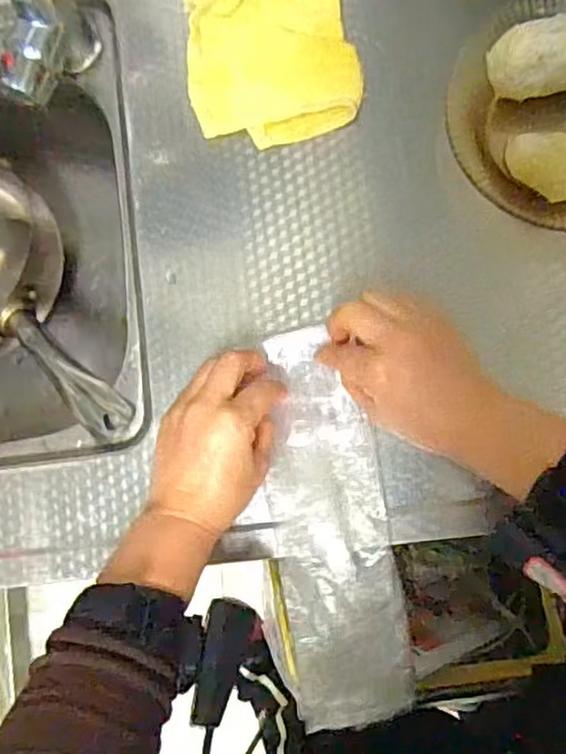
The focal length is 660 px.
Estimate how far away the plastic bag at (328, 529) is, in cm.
46.9
